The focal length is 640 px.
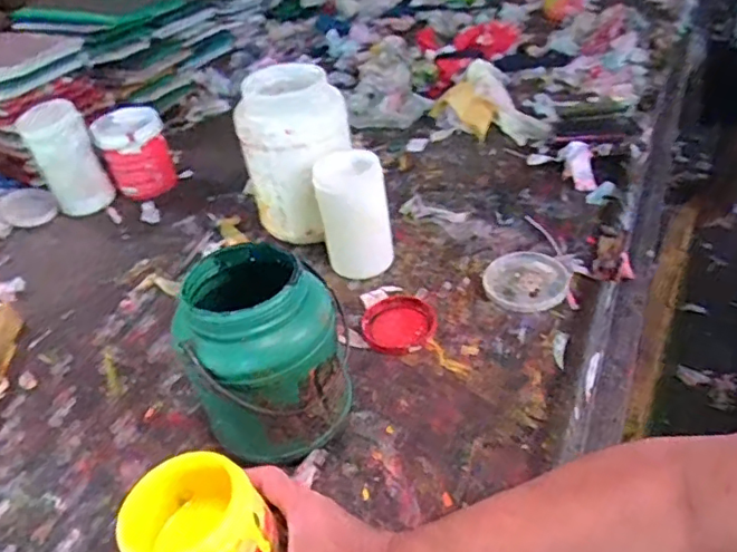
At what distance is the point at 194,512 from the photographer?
1.671 feet

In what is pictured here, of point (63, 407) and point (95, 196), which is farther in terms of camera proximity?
point (95, 196)

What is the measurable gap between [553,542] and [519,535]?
0.078ft

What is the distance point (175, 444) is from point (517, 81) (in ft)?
3.353

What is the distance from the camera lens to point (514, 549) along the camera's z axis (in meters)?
0.455

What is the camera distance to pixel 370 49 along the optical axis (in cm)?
152.5

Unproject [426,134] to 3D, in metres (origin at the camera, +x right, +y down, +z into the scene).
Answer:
(0.110, -0.270, 1.209)

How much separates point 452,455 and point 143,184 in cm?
77.7

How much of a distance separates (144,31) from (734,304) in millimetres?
1826

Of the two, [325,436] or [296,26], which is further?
[296,26]

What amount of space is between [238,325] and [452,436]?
269 millimetres

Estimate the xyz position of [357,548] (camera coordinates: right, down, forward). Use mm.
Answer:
(-8, 206, 479)

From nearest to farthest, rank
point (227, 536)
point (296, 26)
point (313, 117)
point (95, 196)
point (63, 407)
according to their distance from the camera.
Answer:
point (227, 536), point (63, 407), point (313, 117), point (95, 196), point (296, 26)

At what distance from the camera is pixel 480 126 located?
119.3 cm

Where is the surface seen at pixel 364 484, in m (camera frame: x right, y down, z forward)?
(-0.004, 0.218, 0.662)

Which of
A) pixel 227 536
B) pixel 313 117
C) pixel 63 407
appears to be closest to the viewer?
pixel 227 536

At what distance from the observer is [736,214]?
2175 mm

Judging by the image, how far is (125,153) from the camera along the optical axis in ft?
3.611

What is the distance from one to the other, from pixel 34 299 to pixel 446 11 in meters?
1.189

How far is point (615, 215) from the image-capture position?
38.96 inches

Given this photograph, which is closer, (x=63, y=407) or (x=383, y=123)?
(x=63, y=407)

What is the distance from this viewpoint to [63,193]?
44.45 inches

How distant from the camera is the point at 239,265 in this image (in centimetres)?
66.2
